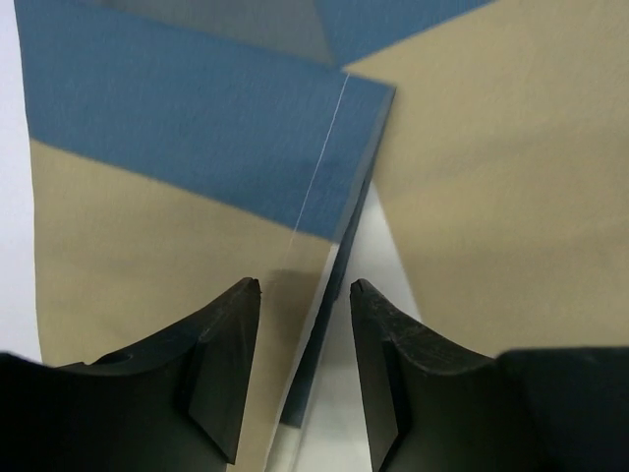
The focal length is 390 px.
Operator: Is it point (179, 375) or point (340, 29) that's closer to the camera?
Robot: Point (179, 375).
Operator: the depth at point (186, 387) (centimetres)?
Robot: About 7 cm.
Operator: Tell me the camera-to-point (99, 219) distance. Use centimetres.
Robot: About 19 cm.
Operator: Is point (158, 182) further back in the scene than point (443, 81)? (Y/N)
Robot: Y.
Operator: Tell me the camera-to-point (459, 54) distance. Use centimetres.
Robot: About 15 cm.
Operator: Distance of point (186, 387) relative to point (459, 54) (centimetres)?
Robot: About 15 cm.
